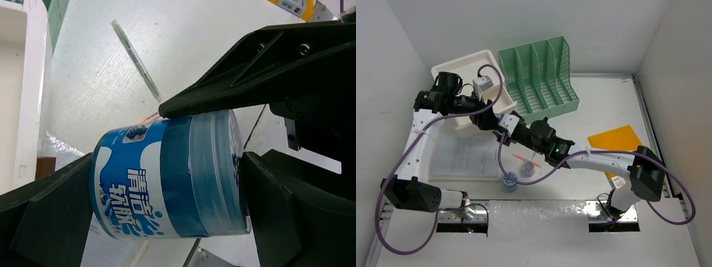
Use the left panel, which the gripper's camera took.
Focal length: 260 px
The camera is separated from pixel (246, 54) by 6.1 inches.
The z-distance from the camera to the blue tub located at (139, 186) is 4.5 inches.
The depth at pixel (190, 63) is 18.7 inches.
Along the camera's viewing axis, pixel (180, 41) is 18.6 inches out.
The depth at pixel (277, 62) is 5.4 inches.
